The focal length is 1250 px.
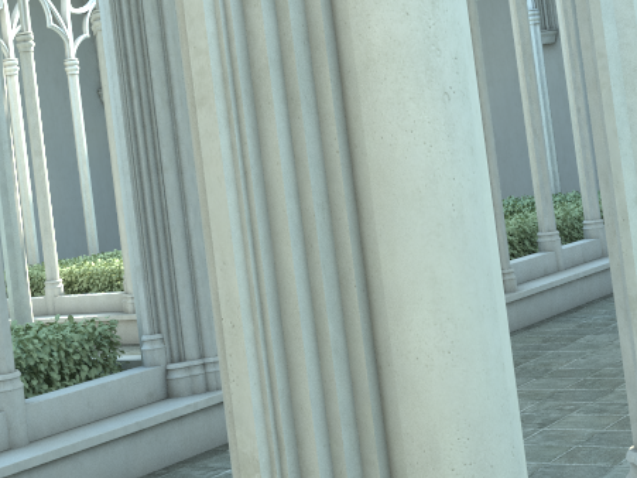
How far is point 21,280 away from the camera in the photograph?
9.92 meters

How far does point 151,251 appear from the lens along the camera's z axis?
8750 millimetres

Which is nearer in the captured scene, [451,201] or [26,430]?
[451,201]

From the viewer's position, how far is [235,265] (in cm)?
229

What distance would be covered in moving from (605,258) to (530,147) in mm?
1798

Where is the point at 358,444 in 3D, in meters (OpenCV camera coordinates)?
(0.07, 0.38, 2.38)

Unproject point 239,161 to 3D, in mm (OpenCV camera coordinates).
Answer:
(-145, -141, 2290)

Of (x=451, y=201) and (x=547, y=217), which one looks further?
(x=547, y=217)

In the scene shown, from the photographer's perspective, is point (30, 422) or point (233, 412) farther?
point (30, 422)

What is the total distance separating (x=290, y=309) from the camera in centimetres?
232

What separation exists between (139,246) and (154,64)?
1282 mm

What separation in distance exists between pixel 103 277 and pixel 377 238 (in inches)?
560

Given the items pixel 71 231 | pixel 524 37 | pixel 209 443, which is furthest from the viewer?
pixel 71 231

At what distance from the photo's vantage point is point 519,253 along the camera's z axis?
14.2m

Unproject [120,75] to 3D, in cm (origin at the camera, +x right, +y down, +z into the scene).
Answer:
(-138, -114, 867)

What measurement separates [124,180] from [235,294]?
262 inches

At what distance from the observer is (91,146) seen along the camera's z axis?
85.0ft

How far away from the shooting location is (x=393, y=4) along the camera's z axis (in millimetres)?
2298

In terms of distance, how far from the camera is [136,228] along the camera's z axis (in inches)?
343

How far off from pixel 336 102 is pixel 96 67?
966 inches

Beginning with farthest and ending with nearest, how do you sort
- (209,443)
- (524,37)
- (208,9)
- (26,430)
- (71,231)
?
(71,231) → (524,37) → (209,443) → (26,430) → (208,9)

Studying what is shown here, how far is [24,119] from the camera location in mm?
24478

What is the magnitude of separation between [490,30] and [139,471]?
19.7 metres
